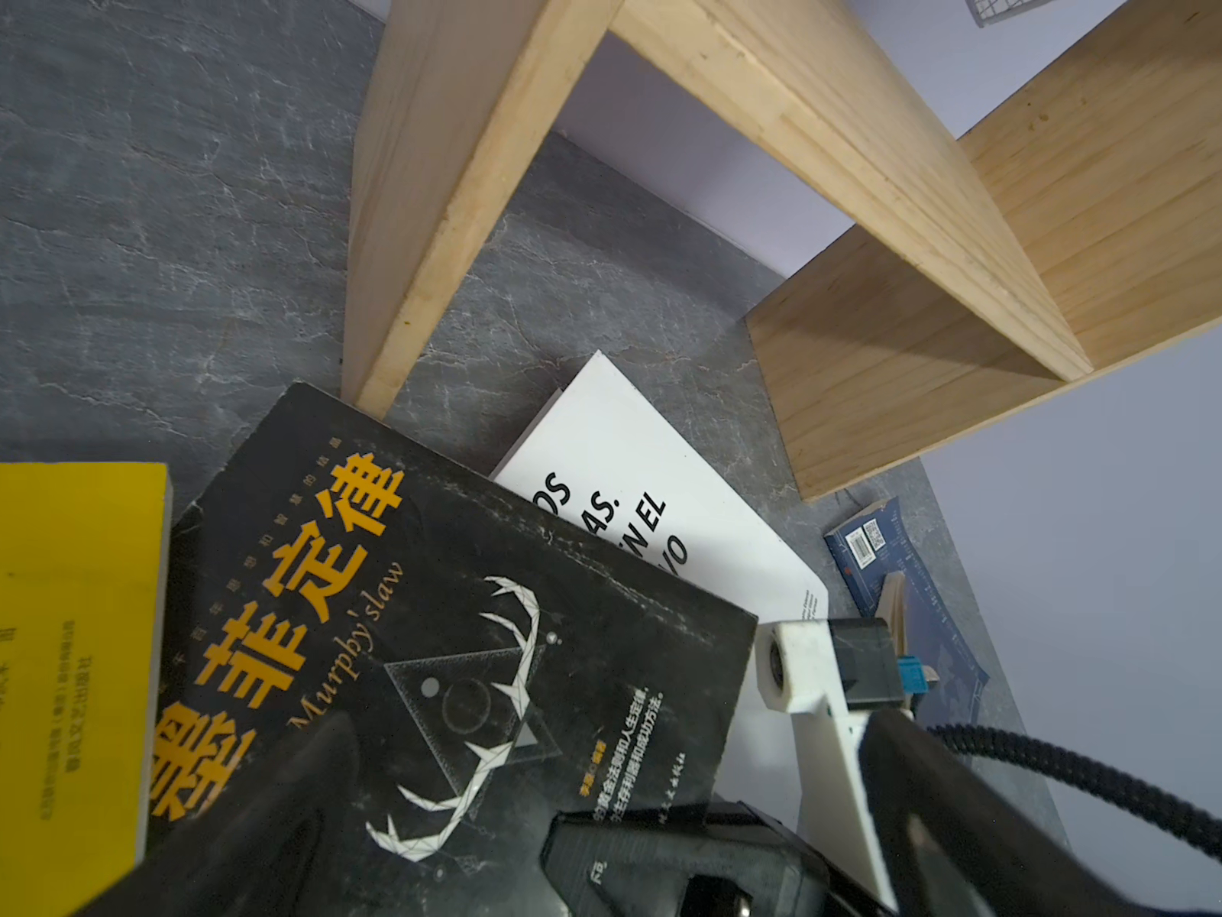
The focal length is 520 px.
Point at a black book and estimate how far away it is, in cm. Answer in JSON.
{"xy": [529, 670], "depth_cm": 19.0}
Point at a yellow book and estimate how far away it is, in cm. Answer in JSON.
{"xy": [10, 562], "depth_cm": 14.9}
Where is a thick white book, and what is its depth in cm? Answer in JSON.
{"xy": [600, 460], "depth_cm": 28.4}
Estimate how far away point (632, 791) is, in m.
0.185
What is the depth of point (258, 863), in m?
0.070
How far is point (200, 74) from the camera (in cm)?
28.2
